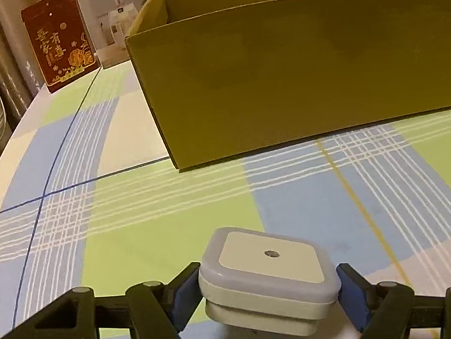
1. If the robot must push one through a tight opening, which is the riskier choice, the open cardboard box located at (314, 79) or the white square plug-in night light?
the open cardboard box
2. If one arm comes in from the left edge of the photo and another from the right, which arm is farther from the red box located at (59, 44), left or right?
right
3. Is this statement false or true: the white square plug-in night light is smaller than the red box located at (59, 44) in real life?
true
